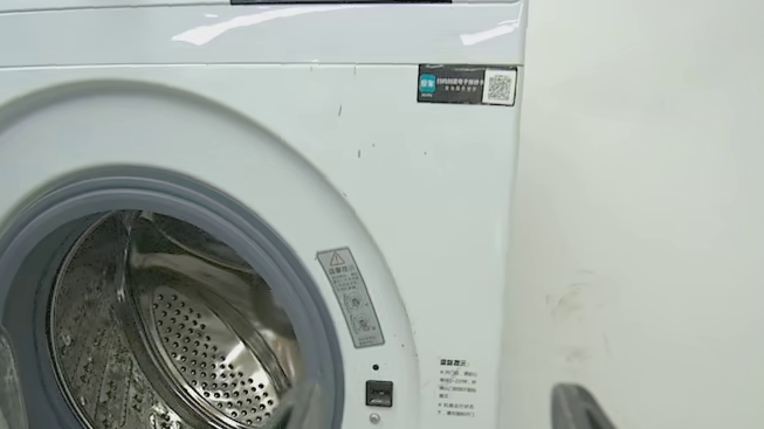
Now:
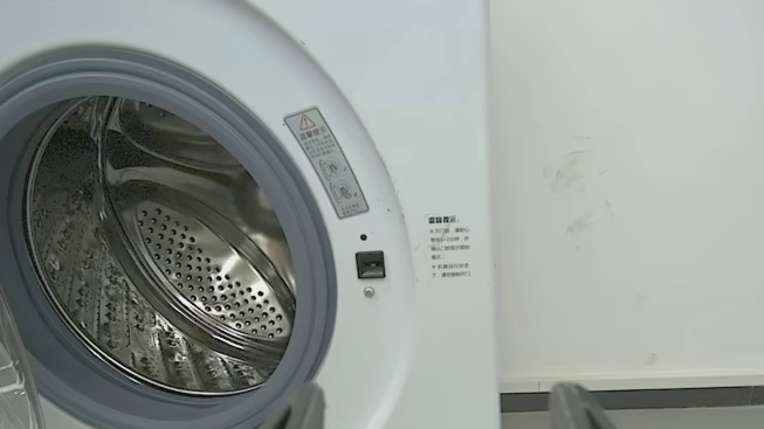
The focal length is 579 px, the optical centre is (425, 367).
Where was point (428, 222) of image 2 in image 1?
[440, 364]
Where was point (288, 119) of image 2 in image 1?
[320, 255]
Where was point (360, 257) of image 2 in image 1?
[370, 385]
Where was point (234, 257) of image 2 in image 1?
[240, 347]
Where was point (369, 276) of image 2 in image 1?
[376, 403]
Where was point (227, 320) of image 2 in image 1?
[224, 408]
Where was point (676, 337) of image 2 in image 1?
out of view
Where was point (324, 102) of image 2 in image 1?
[355, 244]
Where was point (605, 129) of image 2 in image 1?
[608, 267]
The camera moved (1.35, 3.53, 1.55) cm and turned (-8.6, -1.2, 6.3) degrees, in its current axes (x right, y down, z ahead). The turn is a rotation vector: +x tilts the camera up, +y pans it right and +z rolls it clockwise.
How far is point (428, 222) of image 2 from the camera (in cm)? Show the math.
In image 1: (440, 364)
Lens distortion: small
Corrected for the turn = (440, 364) rotated by (8.6, 1.2, -6.3) degrees = (447, 274)
Parallax in y = 274 - 222 = 52 px
Pixels from centre = 274 - 367 = -93 px
Depth = (focal length × move down - pixels from centre × move ahead) / parallax = (579 × 3.53 - (-93) × 1.55) / 52 = (2043.87 - (-144.15)) / 52 = 2188.02 / 52 = 42.1 cm
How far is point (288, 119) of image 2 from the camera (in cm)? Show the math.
In image 1: (320, 255)
Lens distortion: small
Corrected for the turn = (320, 255) rotated by (8.6, 1.2, -6.3) degrees = (312, 174)
Parallax in y = 174 - 119 = 55 px
Pixels from centre = 174 - 367 = -193 px
Depth = (focal length × move down - pixels from centre × move ahead) / parallax = (579 × 3.53 - (-193) × 1.55) / 55 = (2043.87 - (-299.15)) / 55 = 2343.02 / 55 = 42.6 cm
